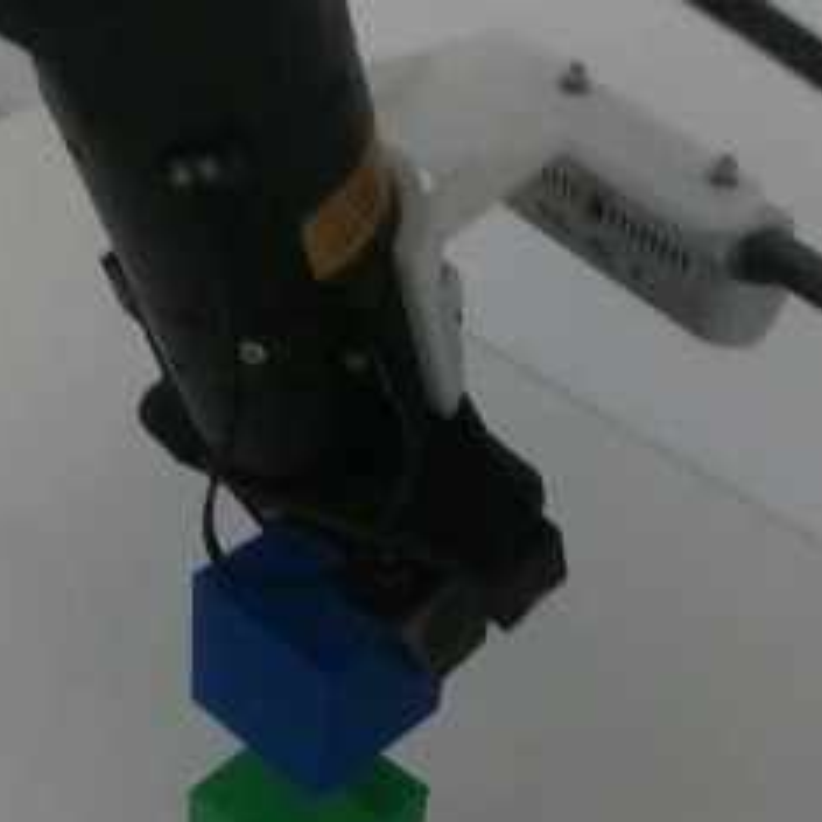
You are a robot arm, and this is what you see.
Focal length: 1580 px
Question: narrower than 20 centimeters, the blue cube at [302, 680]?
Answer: yes

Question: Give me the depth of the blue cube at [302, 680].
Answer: The depth is 396 millimeters.

